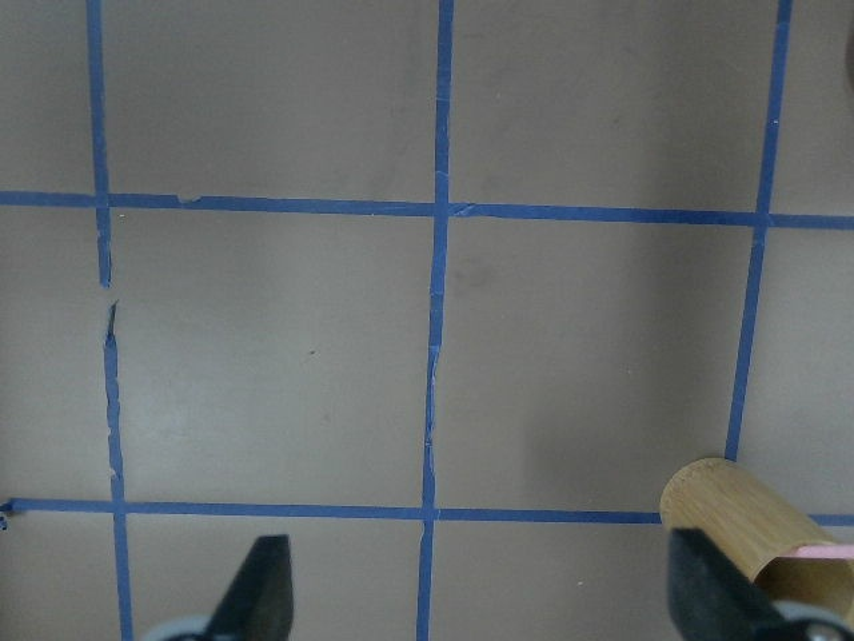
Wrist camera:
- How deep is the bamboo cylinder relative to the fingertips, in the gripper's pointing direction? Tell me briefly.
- 275 mm in the pointing direction.
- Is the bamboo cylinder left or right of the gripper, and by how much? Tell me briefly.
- Looks like 190 mm right.
